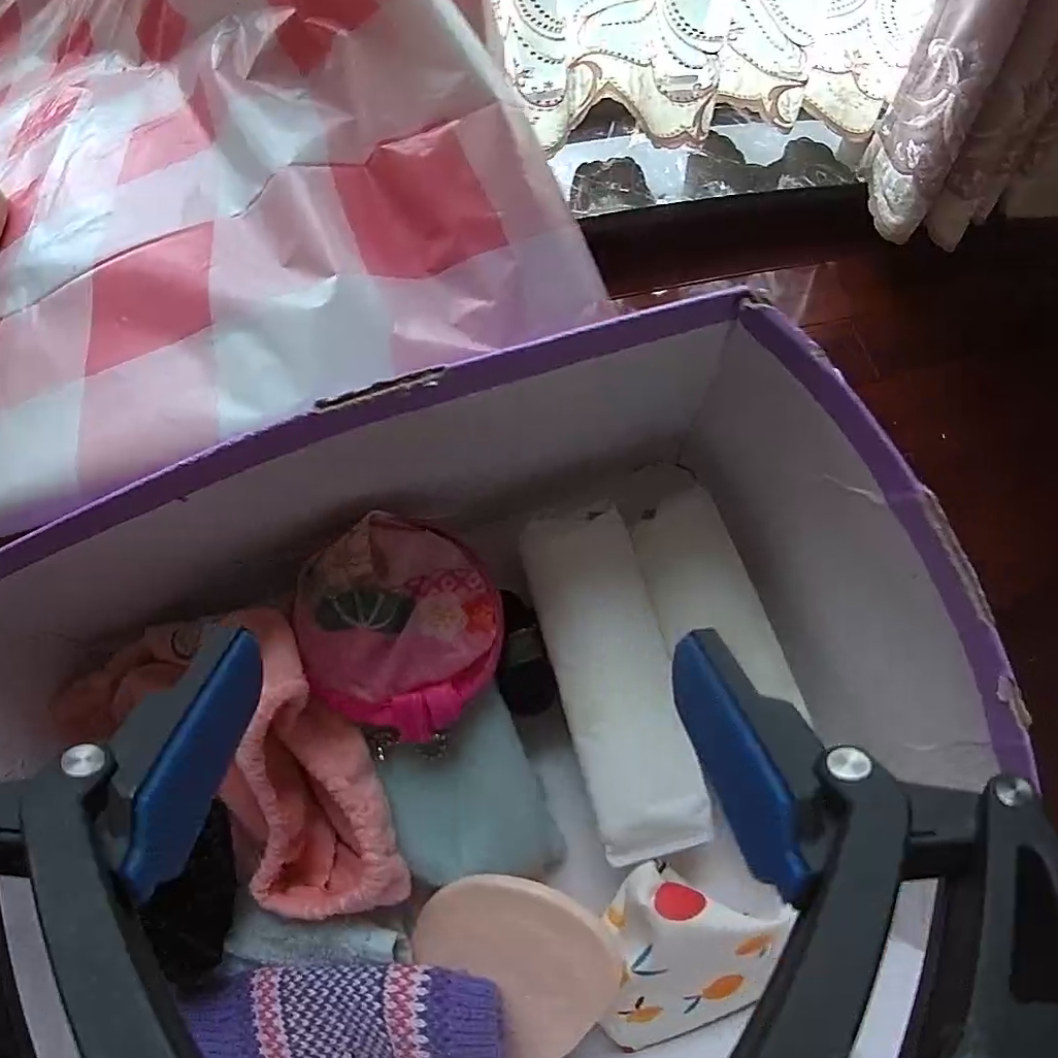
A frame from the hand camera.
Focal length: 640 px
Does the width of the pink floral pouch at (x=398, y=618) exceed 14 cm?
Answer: No.
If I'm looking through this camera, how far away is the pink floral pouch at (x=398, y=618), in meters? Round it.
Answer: ~0.20 m.
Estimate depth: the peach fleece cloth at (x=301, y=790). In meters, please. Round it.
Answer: ~0.20 m.
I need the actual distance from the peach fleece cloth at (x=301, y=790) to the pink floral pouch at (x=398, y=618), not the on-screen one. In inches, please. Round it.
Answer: ~3 in.
